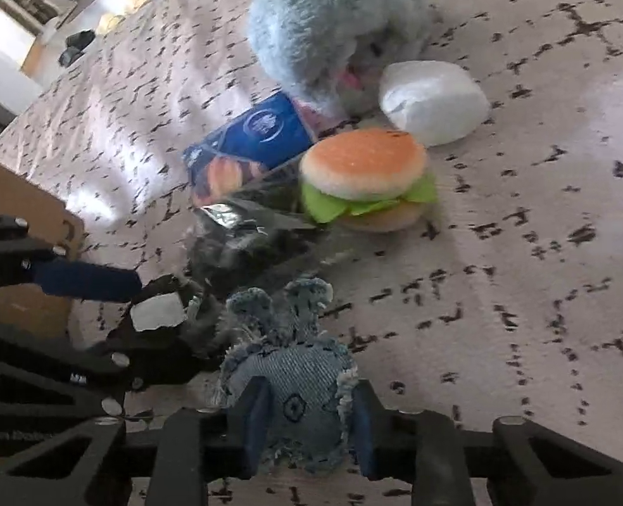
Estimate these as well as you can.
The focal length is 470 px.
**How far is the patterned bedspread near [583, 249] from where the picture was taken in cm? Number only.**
15.1

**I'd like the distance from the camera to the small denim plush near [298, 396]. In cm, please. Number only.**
13.7

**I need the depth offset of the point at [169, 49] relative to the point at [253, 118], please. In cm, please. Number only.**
15.6

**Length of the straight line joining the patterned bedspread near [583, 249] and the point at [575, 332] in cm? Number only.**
3.1

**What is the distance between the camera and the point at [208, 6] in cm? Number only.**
40.8

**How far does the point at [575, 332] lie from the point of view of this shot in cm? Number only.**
14.2

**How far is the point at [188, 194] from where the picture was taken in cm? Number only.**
27.7

